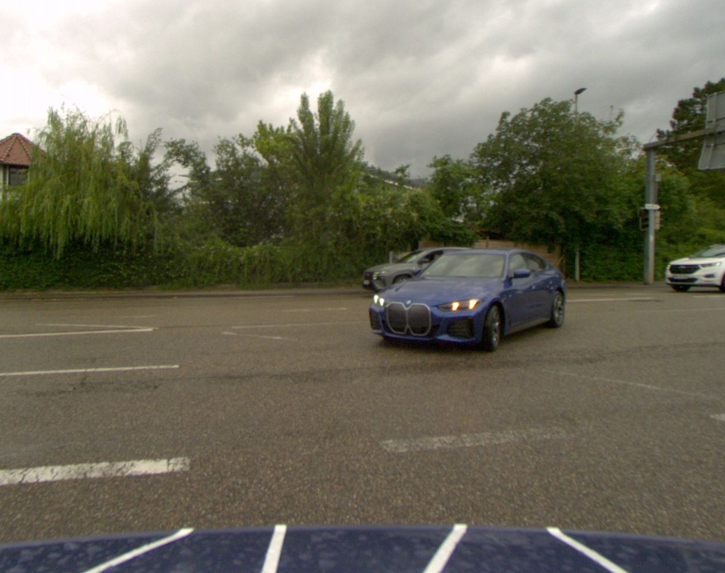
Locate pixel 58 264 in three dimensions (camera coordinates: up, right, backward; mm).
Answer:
(875, -12514, -20120)

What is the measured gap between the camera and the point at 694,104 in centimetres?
4478

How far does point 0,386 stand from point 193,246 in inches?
640

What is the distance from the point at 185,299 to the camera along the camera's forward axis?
19.0 metres

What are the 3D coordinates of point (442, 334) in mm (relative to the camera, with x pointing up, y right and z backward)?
(-678, 1084, -8054)

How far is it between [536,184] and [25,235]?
2193cm

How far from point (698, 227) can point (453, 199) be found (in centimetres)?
1673

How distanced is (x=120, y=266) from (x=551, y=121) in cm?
1948

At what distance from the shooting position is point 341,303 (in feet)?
50.8

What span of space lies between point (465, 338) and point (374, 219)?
46.4 ft

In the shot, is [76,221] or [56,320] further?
[76,221]

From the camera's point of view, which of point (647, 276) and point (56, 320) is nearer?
point (56, 320)

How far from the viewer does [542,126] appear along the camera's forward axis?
90.6ft

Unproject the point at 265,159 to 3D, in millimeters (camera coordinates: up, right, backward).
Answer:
(5867, -4617, -23934)

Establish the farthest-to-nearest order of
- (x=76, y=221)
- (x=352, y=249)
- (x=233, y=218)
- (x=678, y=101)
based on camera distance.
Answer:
(x=678, y=101), (x=233, y=218), (x=352, y=249), (x=76, y=221)

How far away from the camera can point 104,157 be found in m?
19.9

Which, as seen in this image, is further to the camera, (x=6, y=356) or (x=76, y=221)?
(x=76, y=221)

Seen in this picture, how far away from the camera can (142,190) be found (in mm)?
21301

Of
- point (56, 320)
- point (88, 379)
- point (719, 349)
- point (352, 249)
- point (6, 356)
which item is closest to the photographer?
point (88, 379)

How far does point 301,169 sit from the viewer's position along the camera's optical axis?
2480 centimetres

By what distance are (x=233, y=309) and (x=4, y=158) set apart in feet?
58.2

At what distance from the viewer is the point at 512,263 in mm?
9844

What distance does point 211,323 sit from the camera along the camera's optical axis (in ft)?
37.9
